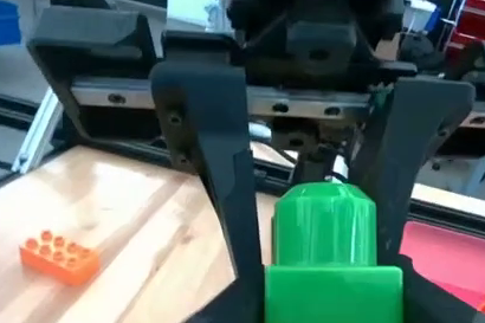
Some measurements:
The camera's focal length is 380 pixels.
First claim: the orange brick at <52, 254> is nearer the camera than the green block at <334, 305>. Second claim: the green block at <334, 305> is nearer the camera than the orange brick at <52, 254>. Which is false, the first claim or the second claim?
the first claim
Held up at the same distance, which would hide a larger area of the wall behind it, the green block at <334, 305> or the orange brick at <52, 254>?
the orange brick
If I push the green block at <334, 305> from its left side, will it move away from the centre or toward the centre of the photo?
away from the centre
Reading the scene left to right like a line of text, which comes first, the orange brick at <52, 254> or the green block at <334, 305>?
the orange brick
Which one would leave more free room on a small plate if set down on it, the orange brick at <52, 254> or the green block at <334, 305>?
the green block
